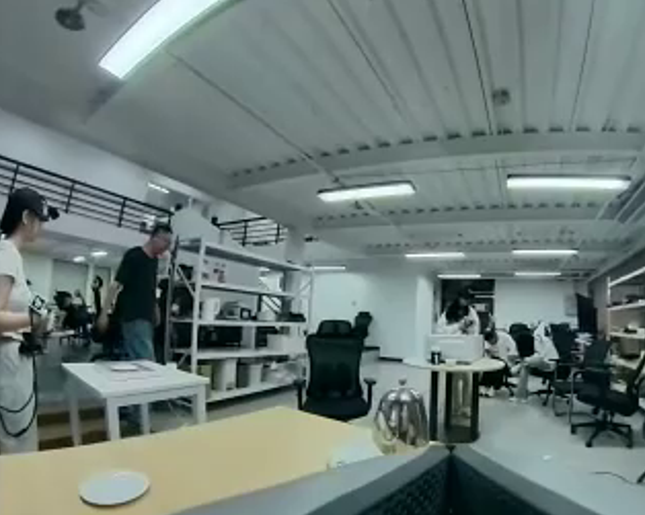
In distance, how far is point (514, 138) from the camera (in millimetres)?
2300

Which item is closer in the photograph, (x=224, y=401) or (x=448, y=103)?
(x=448, y=103)

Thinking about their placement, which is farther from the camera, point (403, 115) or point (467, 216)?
point (467, 216)

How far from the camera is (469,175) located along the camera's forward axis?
3233 mm

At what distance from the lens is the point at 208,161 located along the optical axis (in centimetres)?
385.1

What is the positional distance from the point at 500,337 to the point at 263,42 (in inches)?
174.48

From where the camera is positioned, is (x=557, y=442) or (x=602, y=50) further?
(x=557, y=442)

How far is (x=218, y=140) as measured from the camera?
11.049 feet

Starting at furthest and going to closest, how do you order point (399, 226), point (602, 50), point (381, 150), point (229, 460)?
point (399, 226) > point (381, 150) > point (602, 50) > point (229, 460)

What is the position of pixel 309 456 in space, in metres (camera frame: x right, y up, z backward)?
(-0.069, -0.531, -0.767)

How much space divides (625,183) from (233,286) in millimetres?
4230

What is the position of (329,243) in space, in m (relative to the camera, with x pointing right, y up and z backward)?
(0.119, 0.253, -5.563)

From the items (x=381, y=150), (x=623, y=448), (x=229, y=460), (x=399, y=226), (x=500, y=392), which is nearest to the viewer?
(x=229, y=460)

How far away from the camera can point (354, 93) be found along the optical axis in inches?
93.79

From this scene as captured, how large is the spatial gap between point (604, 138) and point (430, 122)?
1.545 meters

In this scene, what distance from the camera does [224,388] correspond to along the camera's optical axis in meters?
3.637

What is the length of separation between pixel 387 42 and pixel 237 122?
5.498 ft

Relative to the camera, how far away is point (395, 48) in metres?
1.841

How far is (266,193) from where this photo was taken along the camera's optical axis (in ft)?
15.410

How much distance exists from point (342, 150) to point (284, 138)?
588 millimetres

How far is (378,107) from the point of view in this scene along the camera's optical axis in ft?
8.174

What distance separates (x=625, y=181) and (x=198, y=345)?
16.081 feet

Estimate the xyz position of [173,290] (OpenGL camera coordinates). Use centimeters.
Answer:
(-173.9, -34.2, -372.5)
